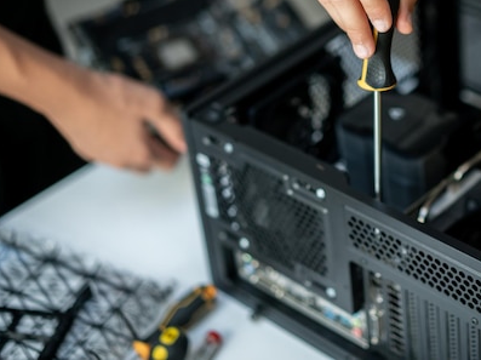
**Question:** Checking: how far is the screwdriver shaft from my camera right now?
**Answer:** 124.3 centimetres

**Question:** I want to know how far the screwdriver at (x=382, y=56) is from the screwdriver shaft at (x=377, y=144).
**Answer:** 9.6 centimetres

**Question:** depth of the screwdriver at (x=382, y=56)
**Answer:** 117.6 centimetres

